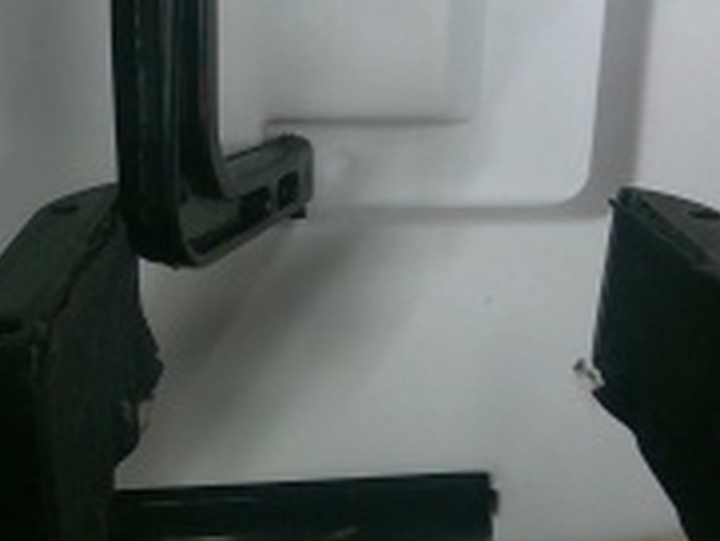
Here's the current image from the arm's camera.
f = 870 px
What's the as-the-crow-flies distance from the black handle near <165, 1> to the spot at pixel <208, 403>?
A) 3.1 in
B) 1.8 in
A) 3.1 in
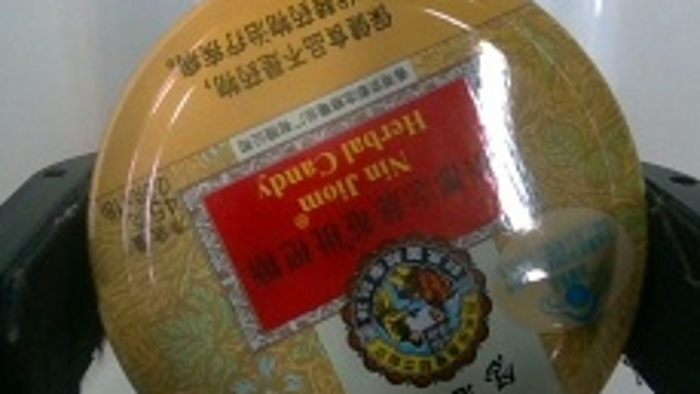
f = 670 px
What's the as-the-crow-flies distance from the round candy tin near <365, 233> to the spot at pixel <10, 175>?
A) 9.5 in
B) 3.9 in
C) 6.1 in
C) 6.1 in
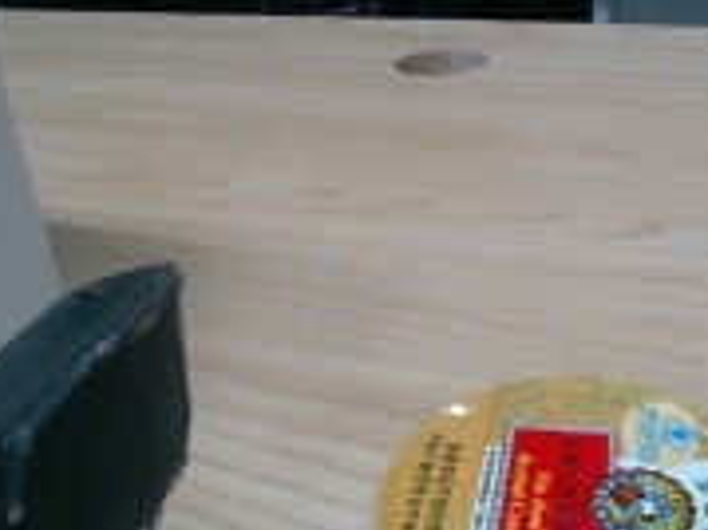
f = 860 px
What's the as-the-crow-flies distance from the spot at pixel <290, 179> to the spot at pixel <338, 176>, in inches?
0.7 in
